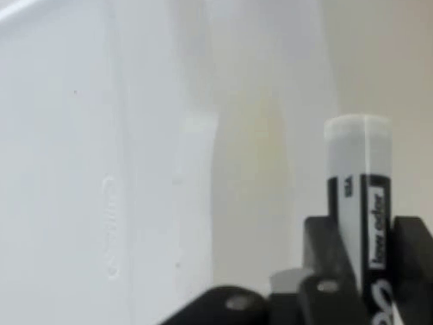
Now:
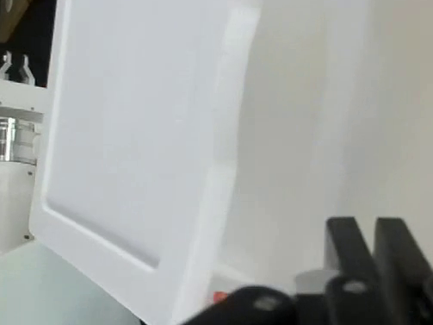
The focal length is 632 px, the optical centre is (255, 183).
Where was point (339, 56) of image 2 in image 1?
[303, 151]
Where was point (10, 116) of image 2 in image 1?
out of view
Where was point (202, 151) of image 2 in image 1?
out of view
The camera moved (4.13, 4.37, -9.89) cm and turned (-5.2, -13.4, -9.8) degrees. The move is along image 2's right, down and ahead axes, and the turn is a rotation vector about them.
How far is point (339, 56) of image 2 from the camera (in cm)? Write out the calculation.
Same point in image 1: (303, 151)
Lens distortion: small
Without the rotation = (303, 151) rotated by (5.2, 13.4, 9.8) degrees = (468, 112)
Disparity in x = 468 - 339 = 129 px
Pixels from centre = 468 - 255 = 213 px
Depth = (focal length * move right - pixels from centre * move ahead) / disparity = (632 * 4.13 - 213 * (-9.89)) / 129 = (2610.16 - (-2106.57)) / 129 = 4716.73 / 129 = 36.6 cm
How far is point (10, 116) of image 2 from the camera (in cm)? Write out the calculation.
Same point in image 1: out of view, so can't triangulate
Depth by eye: about 87.6 cm
